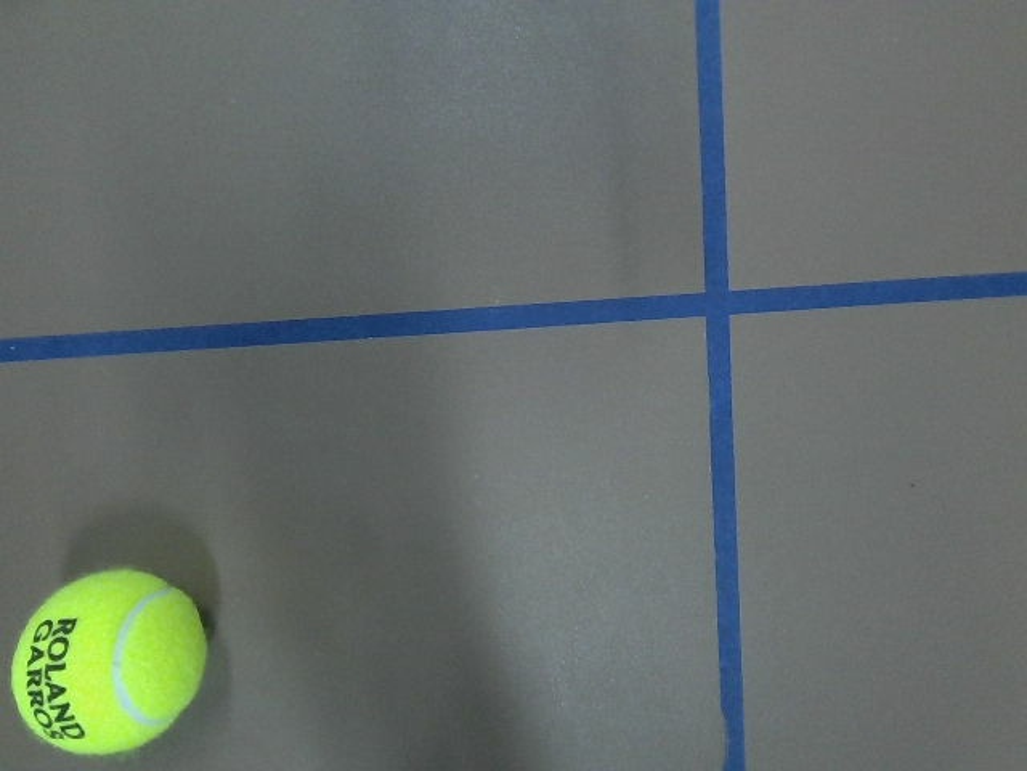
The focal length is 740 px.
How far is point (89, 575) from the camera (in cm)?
29.9
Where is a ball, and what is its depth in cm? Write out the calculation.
Location: (108, 662)
Endpoints: (42, 607), (176, 719)
Apparent size = sqrt((176 - 42)**2 + (719 - 607)**2) = 175 px
True size ~ 6.7 cm
Depth = focal length * true size / apparent size = 740 * 6.7 / 175 = 28.3 cm
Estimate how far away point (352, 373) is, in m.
0.321
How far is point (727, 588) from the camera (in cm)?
32.9
